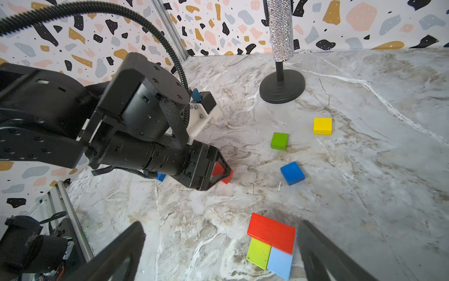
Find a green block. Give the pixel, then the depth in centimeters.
[258, 253], 23 cm

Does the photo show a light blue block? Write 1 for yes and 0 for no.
1

